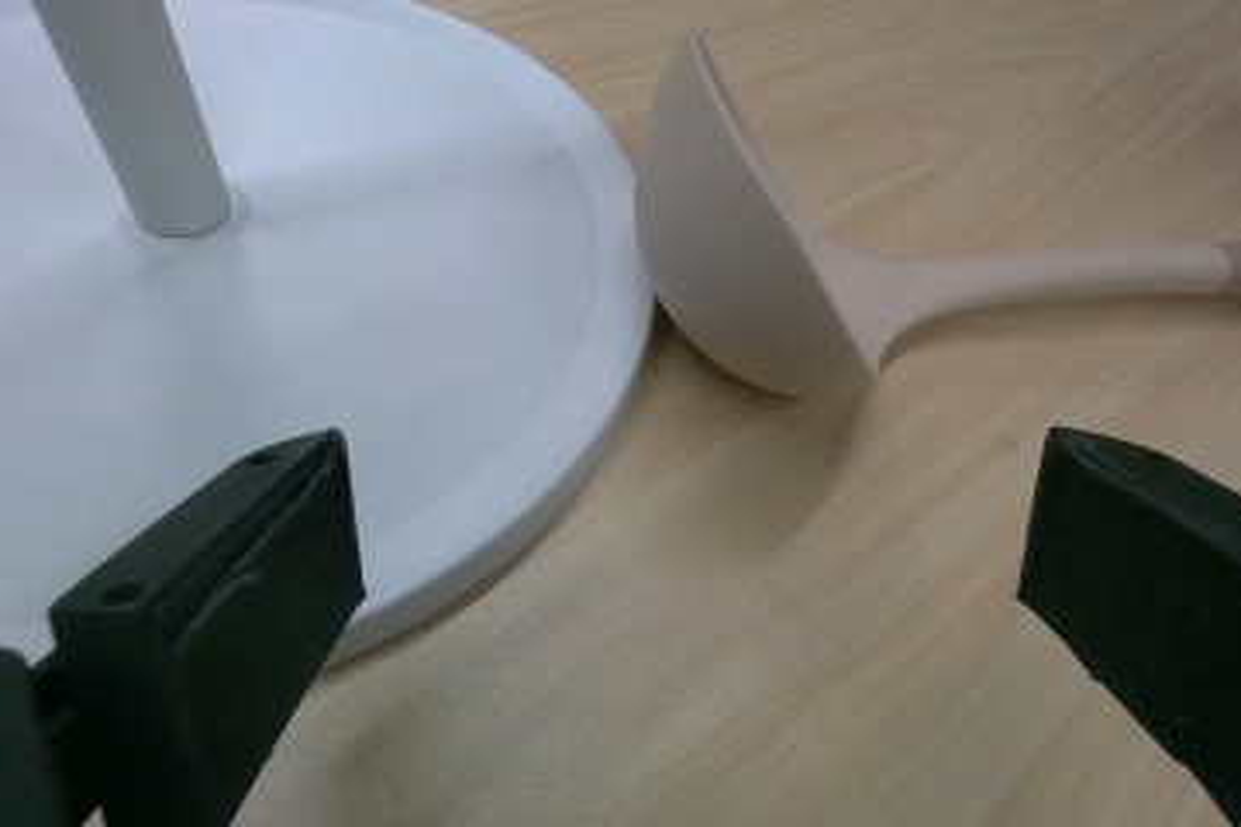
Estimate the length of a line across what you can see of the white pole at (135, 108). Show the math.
True size ≈ 1.9 cm
Edge pixels: (96, 128), (189, 83)
Size in the image = √((189 − 96)² + (128 − 83)²) = 103 px
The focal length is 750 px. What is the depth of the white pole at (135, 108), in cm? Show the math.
Depth = focal length × true size / size in the image = 750 × 1.9 / 103 = 13.8 cm
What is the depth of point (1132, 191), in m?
0.247
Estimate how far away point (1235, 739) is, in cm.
6.5
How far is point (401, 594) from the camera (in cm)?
12.1
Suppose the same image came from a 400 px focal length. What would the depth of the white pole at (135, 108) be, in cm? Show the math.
Depth = focal length × true size / size in the image = 400 × 1.9 / 103 = 7.4 cm
